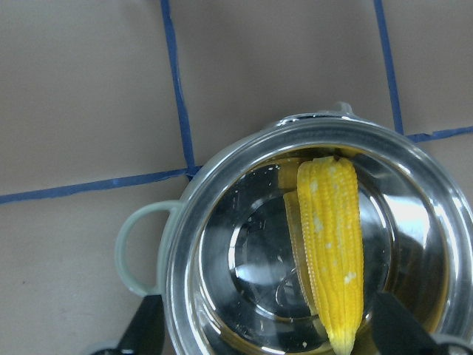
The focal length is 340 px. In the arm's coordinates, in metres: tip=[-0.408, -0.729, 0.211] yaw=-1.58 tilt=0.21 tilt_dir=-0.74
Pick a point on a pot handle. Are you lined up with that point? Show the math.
Pot handle: at (157, 207)
Where the gripper would land: (229, 246)
Offset right in the picture ≈ -0.057 m
Offset up in the picture ≈ 0.041 m
Picture right, in the arm's axes = (cos(yaw), sin(yaw)) = (cos(-1.58), sin(-1.58)) = (-0.009, -1.000)
Picture up, in the arm's axes = (-sin(yaw), cos(yaw)) = (1.000, -0.009)
Move = offset right × picture right + offset up × picture up = -0.057 × (-0.009, -1.000) + 0.041 × (1.000, -0.009) = (0.042, 0.057) m
Target = tip + move = (-0.408, -0.729) + (0.042, 0.057) = (-0.366, -0.672) m
Distance to move = √(0.042² + 0.057²) = 0.071 m
Lined up (within 0.02 m)? 0.071 ≥ 0.02, so no
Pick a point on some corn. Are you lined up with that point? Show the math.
Corn: at (327, 183)
Where the gripper would land: (229, 246)
Offset right in the picture ≈ 0.075 m
Offset up in the picture ≈ 0.058 m
Picture right, in the arm's axes = (cos(yaw), sin(yaw)) = (cos(-1.58), sin(-1.58)) = (-0.009, -1.000)
Picture up, in the arm's axes = (-sin(yaw), cos(yaw)) = (1.000, -0.009)
Move = offset right × picture right + offset up × picture up = 0.075 × (-0.009, -1.000) + 0.058 × (1.000, -0.009) = (0.057, -0.076) m
Target = tip + move = (-0.408, -0.729) + (0.057, -0.076) = (-0.351, -0.805) m
Distance to move = √(0.057² + (-0.076)²) = 0.095 m
Lined up (within 0.02 m)? 0.095 ≥ 0.02, so no
